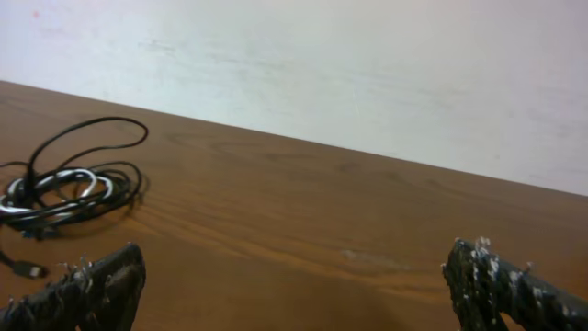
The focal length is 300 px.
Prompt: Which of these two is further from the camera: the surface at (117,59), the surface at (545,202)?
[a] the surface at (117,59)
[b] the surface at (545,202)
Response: a

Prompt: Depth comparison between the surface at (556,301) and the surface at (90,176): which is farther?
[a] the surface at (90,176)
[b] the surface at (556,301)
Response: a

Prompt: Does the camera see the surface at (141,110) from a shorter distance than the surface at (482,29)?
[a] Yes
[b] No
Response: b

